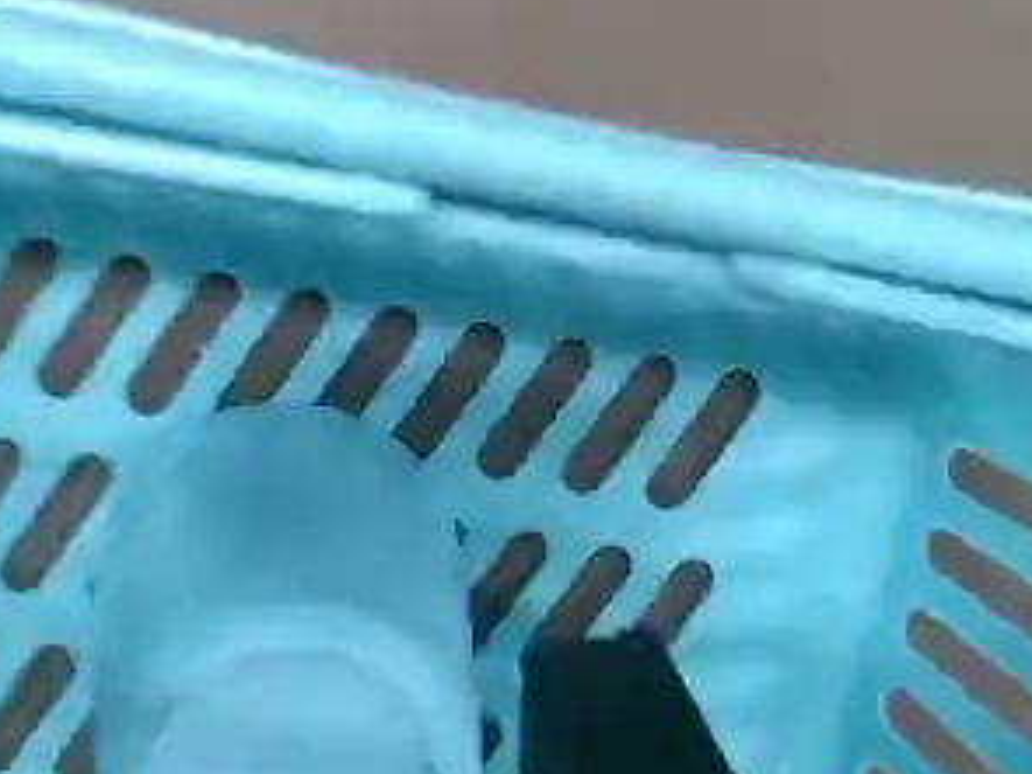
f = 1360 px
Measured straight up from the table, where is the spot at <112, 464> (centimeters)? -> 0
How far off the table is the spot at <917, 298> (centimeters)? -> 15
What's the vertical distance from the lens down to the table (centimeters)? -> 27
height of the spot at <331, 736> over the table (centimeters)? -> 9
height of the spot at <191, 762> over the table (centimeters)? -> 9
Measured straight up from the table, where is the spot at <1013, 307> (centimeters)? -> 15
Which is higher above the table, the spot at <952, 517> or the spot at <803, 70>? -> spot at <952, 517>
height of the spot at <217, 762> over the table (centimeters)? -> 9
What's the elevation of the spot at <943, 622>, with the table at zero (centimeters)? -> 3
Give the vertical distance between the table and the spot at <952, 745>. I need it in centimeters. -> 4
